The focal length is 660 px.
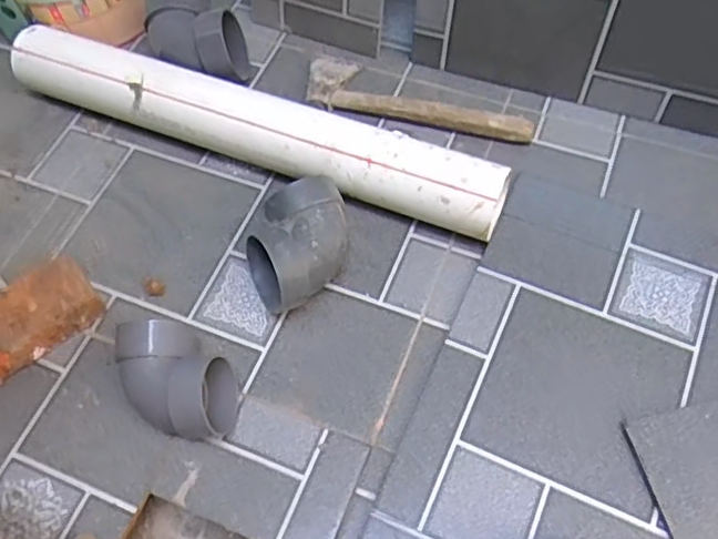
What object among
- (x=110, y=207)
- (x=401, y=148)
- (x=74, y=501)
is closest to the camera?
(x=74, y=501)

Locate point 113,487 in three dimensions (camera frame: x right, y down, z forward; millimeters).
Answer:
(-250, 222, 671)

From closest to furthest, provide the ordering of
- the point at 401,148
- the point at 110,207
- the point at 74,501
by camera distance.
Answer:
1. the point at 74,501
2. the point at 401,148
3. the point at 110,207

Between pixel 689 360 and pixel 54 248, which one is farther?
pixel 54 248

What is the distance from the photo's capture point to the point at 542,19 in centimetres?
82.5

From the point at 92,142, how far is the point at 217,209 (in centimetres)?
21.5

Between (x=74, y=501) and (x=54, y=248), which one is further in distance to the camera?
(x=54, y=248)

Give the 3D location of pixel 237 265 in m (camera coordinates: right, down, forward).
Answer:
(-0.145, -0.005, 0.788)

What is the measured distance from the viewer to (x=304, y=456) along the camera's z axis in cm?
67.5

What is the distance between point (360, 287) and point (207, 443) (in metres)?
0.240

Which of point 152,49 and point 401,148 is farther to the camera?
point 152,49

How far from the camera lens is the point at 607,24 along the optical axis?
0.800m

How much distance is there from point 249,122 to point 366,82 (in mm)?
213

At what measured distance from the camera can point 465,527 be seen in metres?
0.628

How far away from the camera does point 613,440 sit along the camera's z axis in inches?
26.07

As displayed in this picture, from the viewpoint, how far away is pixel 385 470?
664mm

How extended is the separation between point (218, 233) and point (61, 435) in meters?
0.287

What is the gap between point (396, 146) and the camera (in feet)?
2.493

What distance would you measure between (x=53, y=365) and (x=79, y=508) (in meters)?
0.163

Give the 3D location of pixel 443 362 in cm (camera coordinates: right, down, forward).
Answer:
(9.2, 10.0, 71.4)

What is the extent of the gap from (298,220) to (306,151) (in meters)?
0.102

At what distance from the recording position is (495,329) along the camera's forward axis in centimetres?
72.7

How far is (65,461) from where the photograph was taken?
2.252ft
